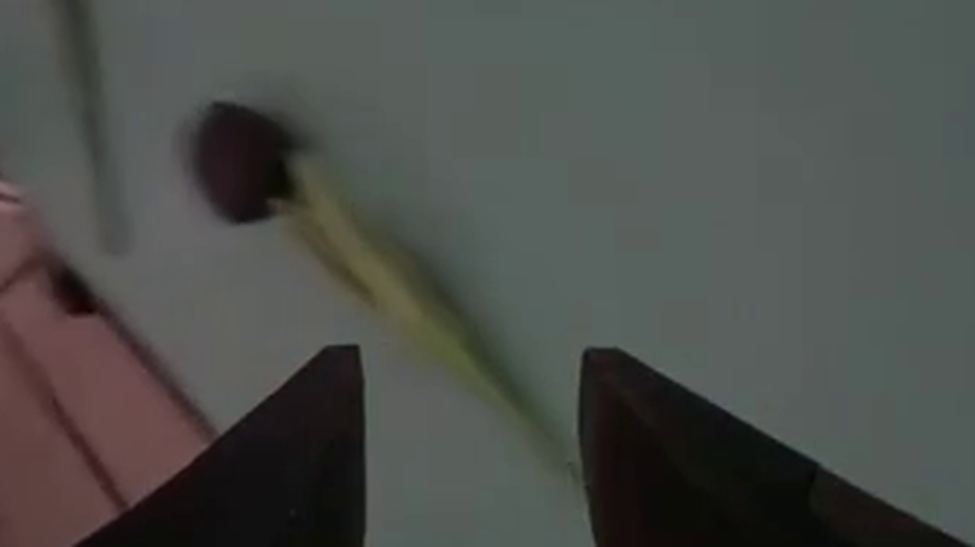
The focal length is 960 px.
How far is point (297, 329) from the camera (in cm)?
35.2
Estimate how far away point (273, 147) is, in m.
0.32
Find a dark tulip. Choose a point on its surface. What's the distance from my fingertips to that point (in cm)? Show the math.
Where the fingertips would meet: at (478, 382), depth ≈ 10.9 cm
Dark tulip: at (241, 138), depth ≈ 31.7 cm
Forward = object depth - fingertip depth = 31.7 - 10.9 = 20.8 cm
Right of the fingertips ≈ -5.9 cm
Down from the fingertips ≈ -4.6 cm
Total distance = √(forward² + right² + down²) = √(20.8² + (-5.9)² + (-4.6)²) = 22.1 cm
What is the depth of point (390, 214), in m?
0.30
